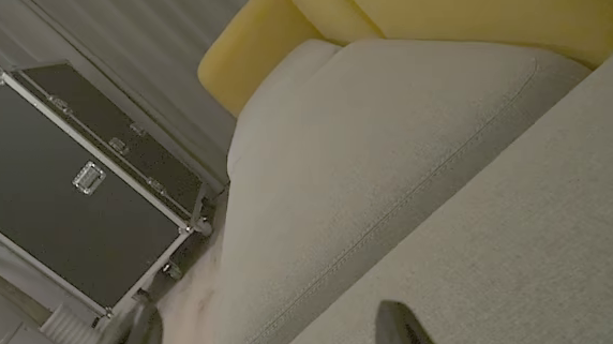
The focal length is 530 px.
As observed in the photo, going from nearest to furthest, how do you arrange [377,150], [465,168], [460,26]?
[465,168] → [377,150] → [460,26]

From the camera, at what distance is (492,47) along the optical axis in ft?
2.307

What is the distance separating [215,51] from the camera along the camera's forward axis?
2.806 m

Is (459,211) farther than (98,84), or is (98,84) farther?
(98,84)

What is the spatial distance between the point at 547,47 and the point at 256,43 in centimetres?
218.8

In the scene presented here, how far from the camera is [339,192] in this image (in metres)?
0.673

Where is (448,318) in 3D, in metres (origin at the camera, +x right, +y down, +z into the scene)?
(0.082, 0.084, 0.302)

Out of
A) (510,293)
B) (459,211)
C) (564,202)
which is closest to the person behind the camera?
(510,293)

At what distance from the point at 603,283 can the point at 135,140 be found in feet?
10.101

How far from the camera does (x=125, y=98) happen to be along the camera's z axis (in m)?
3.527

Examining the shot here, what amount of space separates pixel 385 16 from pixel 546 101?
2.647ft

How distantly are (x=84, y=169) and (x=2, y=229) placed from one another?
1.804 feet

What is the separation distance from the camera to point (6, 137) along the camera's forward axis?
2459 millimetres

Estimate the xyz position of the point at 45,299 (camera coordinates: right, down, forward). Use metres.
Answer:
(-1.780, 0.849, 3.384)

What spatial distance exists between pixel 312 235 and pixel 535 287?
0.395 metres

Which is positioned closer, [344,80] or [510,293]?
[510,293]

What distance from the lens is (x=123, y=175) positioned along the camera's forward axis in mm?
2561

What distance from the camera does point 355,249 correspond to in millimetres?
595

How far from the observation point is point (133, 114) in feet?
11.577

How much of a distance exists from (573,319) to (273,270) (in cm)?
45.6

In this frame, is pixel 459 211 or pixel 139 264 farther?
pixel 139 264

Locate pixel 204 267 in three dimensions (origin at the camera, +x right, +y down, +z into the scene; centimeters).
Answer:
(-50.0, 46.1, 252.7)

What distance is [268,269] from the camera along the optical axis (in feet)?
2.212
